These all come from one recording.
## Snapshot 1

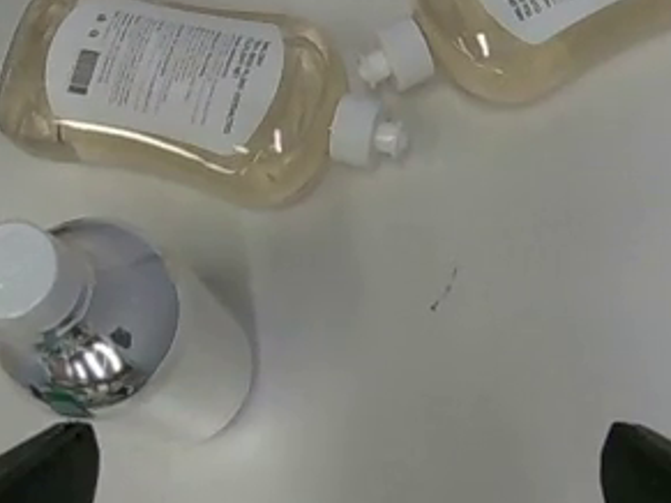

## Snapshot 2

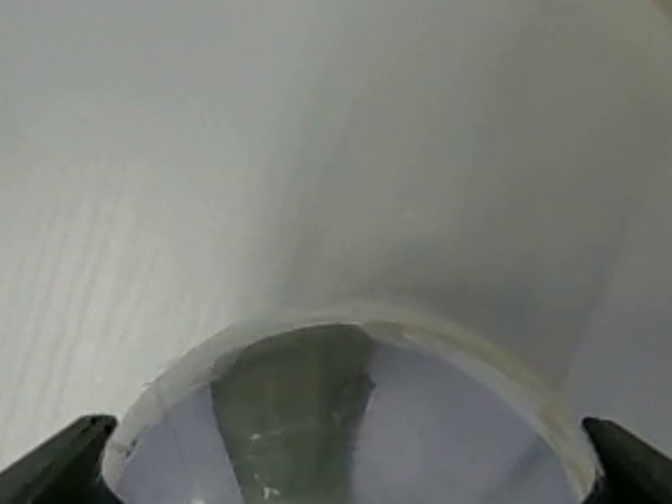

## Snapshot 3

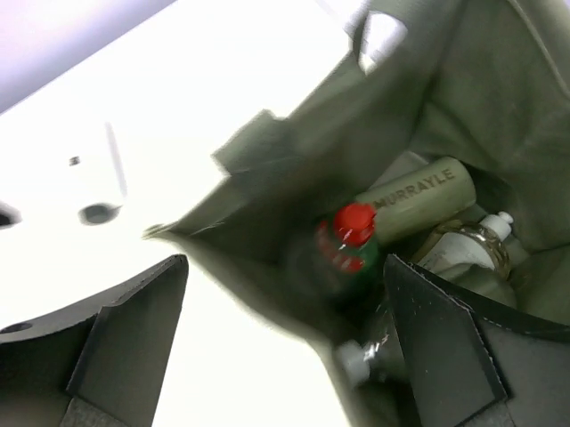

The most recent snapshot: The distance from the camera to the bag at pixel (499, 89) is 26.0 centimetres.
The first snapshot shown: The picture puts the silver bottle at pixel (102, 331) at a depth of 29.9 centimetres.
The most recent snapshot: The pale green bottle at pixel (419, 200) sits 40.8 centimetres from the camera.
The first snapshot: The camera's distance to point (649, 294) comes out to 40.5 centimetres.
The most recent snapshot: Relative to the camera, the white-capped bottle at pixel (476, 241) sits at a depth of 38.9 centimetres.
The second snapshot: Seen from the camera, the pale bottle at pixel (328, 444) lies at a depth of 10.0 centimetres.
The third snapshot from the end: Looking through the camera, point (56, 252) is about 26.8 centimetres away.
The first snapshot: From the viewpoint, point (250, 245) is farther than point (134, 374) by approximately 13.1 centimetres.
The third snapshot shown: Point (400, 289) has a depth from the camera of 12.9 centimetres.
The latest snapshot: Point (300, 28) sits 57.5 centimetres from the camera.
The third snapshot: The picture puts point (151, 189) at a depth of 52.5 centimetres.
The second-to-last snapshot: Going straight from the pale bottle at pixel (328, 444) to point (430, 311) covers 13.4 centimetres.
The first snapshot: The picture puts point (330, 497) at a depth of 39.7 centimetres.
